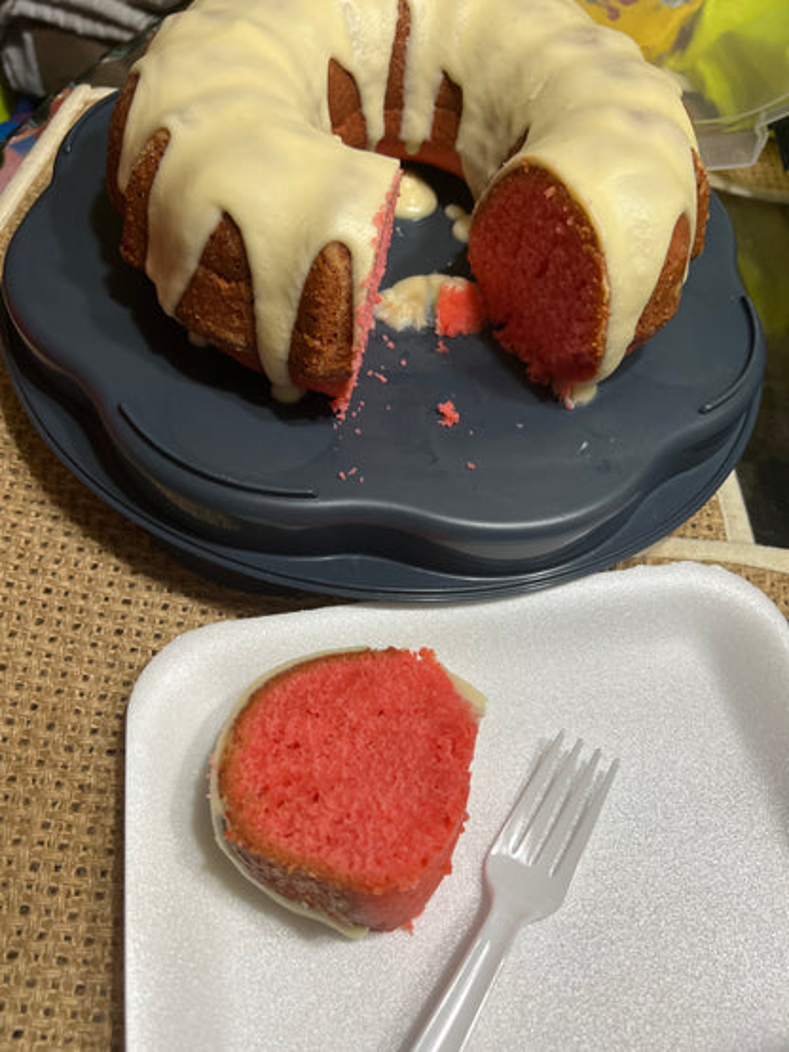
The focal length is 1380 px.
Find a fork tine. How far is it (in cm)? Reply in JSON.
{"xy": [585, 827], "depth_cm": 41.8}
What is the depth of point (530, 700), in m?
0.449
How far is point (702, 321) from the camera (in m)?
0.517
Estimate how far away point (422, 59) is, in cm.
53.3
